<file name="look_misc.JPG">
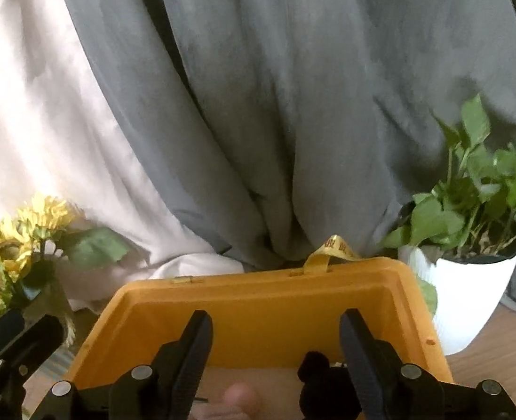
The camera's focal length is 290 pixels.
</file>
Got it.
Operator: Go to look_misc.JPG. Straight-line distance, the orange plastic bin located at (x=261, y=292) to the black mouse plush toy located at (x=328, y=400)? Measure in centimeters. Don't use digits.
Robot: Twelve centimetres
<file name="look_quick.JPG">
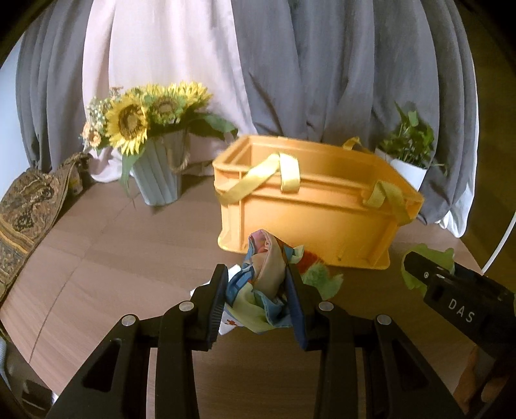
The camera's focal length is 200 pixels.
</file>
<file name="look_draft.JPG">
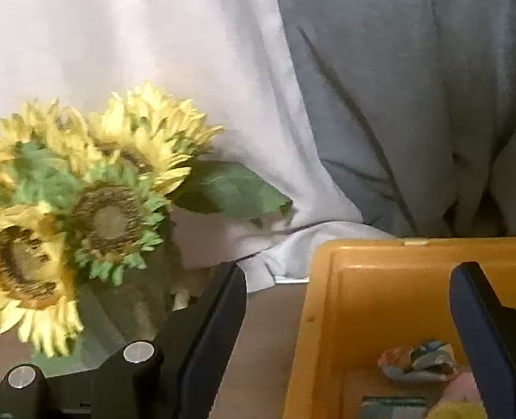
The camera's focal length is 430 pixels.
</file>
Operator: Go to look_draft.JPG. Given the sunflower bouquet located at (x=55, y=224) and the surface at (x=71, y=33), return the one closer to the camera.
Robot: The sunflower bouquet located at (x=55, y=224)
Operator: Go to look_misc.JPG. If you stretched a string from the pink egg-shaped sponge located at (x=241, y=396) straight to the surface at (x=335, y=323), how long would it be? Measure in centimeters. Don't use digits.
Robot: Twelve centimetres
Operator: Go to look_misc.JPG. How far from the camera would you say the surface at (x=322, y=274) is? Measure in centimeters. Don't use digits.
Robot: Twenty-four centimetres
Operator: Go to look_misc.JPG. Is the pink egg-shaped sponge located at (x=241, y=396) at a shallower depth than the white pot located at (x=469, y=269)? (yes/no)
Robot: No
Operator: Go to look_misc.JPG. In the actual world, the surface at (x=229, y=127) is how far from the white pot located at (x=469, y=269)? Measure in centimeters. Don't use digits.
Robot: Twenty-eight centimetres
